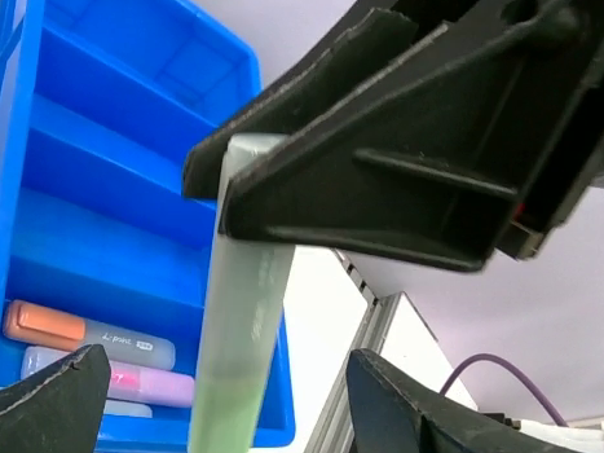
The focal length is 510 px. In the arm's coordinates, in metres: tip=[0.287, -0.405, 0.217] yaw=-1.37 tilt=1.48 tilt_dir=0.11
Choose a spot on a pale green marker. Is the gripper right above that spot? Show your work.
Pale green marker: at (248, 271)
Where the gripper would land: (225, 358)
Error right in the image ≈ -0.016 m (measured in the arm's xy plane; from this camera angle, the point appears right of the landing spot)
Error up in the image ≈ 0.010 m
Image right, in the arm's axes = (cos(yaw), sin(yaw)) = (cos(-1.37), sin(-1.37)) = (0.199, -0.980)
Image up, in the arm's axes = (-sin(yaw), cos(yaw)) = (0.980, 0.199)
Move = error right × image right + error up × image up = -0.016 × (0.199, -0.980) + 0.010 × (0.980, 0.199) = (0.007, 0.018) m
Goal = tip + move = (0.287, -0.405) + (0.007, 0.018) = (0.294, -0.387) m
Distance to move = √(0.007² + 0.018²) = 0.019 m
Lined up (within 0.02 m)? 0.019 < 0.02, so yes
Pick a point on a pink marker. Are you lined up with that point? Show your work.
Pink marker: at (133, 383)
Where the gripper would land: (225, 358)
Error right in the image ≈ 0.071 m (measured in the arm's xy plane; from this camera angle, the point appears left of the landing spot)
Error up in the image ≈ 0.063 m (measured in the arm's xy plane; from this camera angle, the point appears below the landing spot)
Image right, in the arm's axes = (cos(yaw), sin(yaw)) = (cos(-1.37), sin(-1.37)) = (0.199, -0.980)
Image up, in the arm's axes = (-sin(yaw), cos(yaw)) = (0.980, 0.199)
Move = error right × image right + error up × image up = 0.071 × (0.199, -0.980) + 0.063 × (0.980, 0.199) = (0.076, -0.057) m
Goal = tip + move = (0.287, -0.405) + (0.076, -0.057) = (0.363, -0.462) m
Distance to move = √(0.076² + (-0.057)²) = 0.095 m
Lined up (within 0.02 m)? 0.095 ≥ 0.02, so no
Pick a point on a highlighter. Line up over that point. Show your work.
Highlighter: at (30, 322)
Where the gripper would land: (225, 358)
Error right in the image ≈ -0.002 m
Error up in the image ≈ 0.078 m
Image right, in the arm's axes = (cos(yaw), sin(yaw)) = (cos(-1.37), sin(-1.37)) = (0.199, -0.980)
Image up, in the arm's axes = (-sin(yaw), cos(yaw)) = (0.980, 0.199)
Move = error right × image right + error up × image up = -0.002 × (0.199, -0.980) + 0.078 × (0.980, 0.199) = (0.076, 0.017) m
Goal = tip + move = (0.287, -0.405) + (0.076, 0.017) = (0.363, -0.388) m
Distance to move = √(0.076² + 0.017²) = 0.078 m
Lined up already (within 0.02 m)? 0.078 ≥ 0.02, so no
